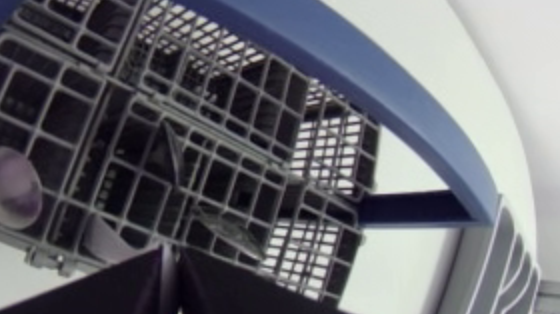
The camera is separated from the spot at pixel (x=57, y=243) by 6.1 inches.
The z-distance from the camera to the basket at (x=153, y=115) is 7.1 inches.
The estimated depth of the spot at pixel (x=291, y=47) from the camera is 4.0 inches.
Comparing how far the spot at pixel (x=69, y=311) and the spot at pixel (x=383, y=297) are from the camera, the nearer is the spot at pixel (x=69, y=311).
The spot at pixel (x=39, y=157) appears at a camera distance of 6.0 inches.
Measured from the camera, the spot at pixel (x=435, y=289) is 21.6 inches away.
